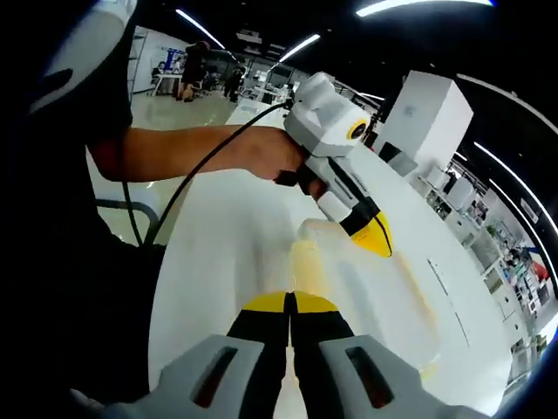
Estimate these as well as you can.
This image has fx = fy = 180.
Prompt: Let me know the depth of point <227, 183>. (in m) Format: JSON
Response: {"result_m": 0.336}

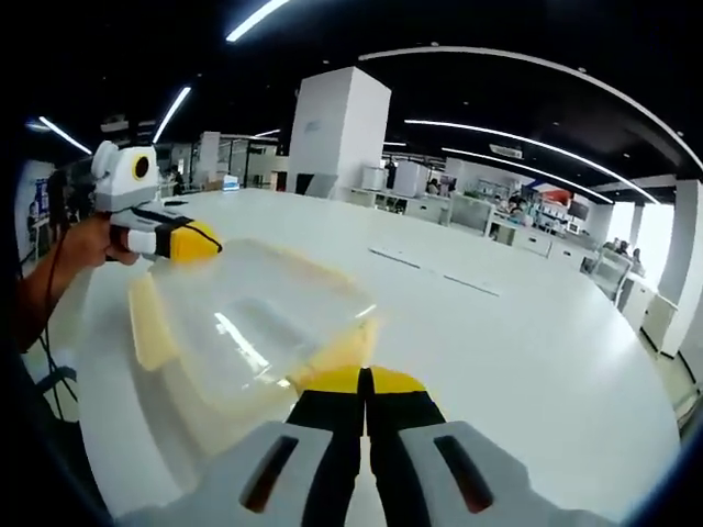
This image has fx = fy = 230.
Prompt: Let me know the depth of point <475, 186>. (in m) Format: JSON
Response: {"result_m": 5.591}

